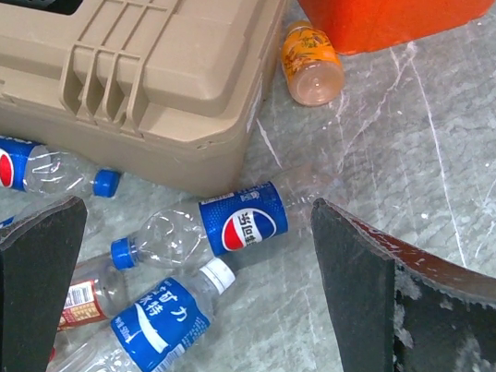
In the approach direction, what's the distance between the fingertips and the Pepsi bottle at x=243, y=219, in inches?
4.3 in forward.
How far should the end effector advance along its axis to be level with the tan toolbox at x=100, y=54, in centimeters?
14.6 cm along the approach axis.
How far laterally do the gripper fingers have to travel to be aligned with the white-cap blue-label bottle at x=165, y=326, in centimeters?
Roughly 3.5 cm left.
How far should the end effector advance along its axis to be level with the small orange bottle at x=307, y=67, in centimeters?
About 27.2 cm.
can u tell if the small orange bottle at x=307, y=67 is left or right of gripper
That's right.
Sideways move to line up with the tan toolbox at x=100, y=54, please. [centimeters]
It comes to 7.3 cm left.
